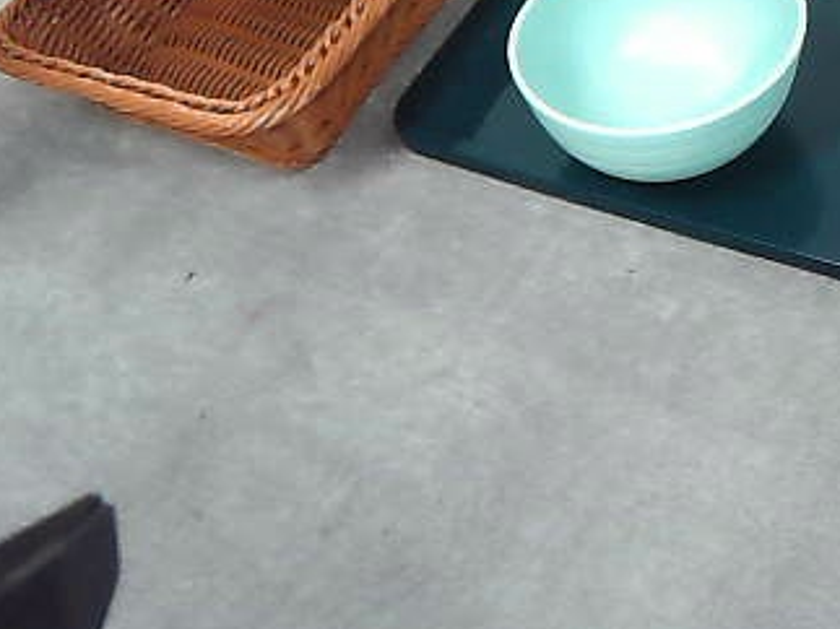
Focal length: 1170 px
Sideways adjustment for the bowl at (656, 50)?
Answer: Just about 1.9 in right.
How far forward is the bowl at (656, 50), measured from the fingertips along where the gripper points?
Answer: 16.3 in along the approach axis.
